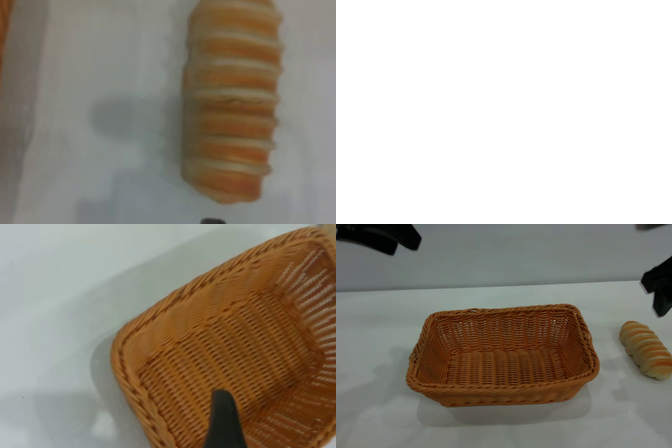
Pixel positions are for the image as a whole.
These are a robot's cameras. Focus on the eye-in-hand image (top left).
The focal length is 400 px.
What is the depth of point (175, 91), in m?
0.285
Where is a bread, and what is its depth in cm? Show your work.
Location: (233, 99)
Edges: (181, 90), (278, 98)
Size in the image = √((278 − 181)² + (98 − 90)²) = 97 px
Physical size ≈ 6.3 cm
Depth = focal length × physical size / size in the image = 400 × 6.3 / 97 = 26.0 cm
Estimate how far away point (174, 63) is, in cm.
28.5
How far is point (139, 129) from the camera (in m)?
0.281
